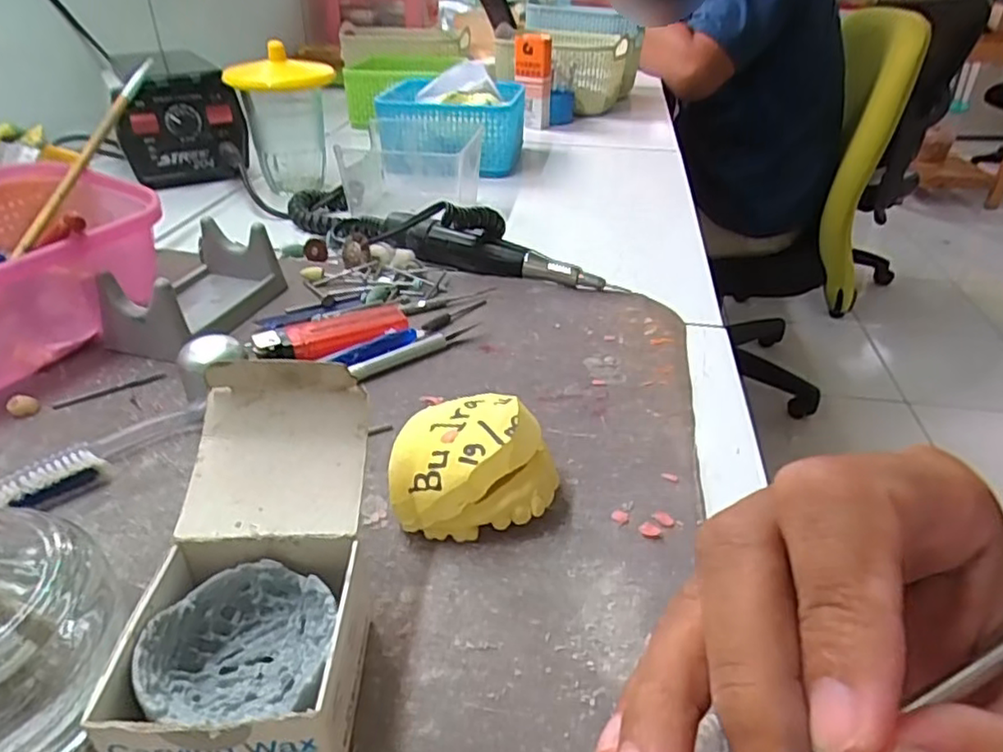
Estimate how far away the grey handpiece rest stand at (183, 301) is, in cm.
36.8
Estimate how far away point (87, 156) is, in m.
0.38
